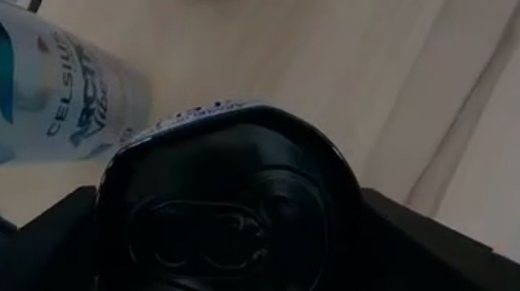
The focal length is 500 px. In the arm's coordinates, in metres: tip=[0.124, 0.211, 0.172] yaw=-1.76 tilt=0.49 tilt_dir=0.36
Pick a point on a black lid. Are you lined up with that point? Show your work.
Black lid: at (226, 232)
Where the gripper would land: (238, 216)
Gap right in the image ≈ 0.000 m
Gap up in the image ≈ -0.002 m
Image right, in the arm's axes = (cos(yaw), sin(yaw)) = (cos(-1.76), sin(-1.76)) = (-0.188, -0.982)
Image up, in the arm's axes = (-sin(yaw), cos(yaw)) = (0.982, -0.188)
Move = gap right × image right + gap up × image up = 0.000 × (-0.188, -0.982) + (-0.002) × (0.982, -0.188) = (-0.002, 0.000) m
Target = tip + move = (0.124, 0.211) + (-0.002, 0.000) = (0.122, 0.211) m
Distance to move = √((-0.002)² + 0.000²) = 0.002 m
Lined up (within 0.02 m)? 0.002 < 0.02, so yes
